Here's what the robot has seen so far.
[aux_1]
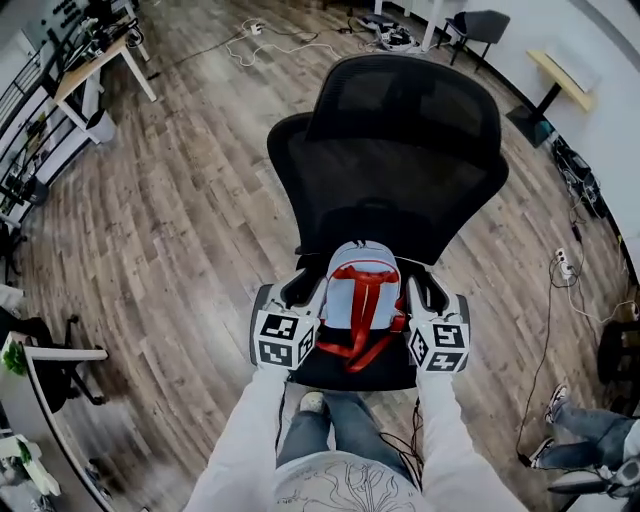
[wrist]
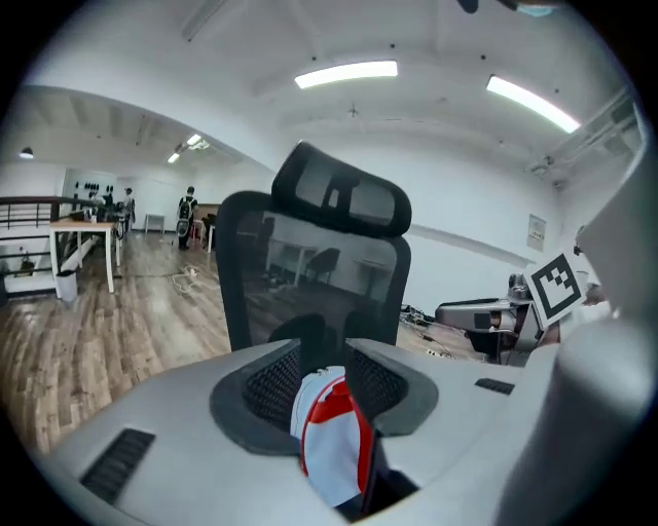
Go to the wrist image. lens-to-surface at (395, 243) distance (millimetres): 440
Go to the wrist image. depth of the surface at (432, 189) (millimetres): 2105
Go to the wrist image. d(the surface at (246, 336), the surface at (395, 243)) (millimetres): 447
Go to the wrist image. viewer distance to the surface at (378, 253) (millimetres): 414
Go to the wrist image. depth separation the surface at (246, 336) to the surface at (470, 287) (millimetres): 1730
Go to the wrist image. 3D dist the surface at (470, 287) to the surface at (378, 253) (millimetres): 2729
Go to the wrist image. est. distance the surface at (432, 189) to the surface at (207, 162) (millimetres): 6903
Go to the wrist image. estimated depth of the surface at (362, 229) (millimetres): 388
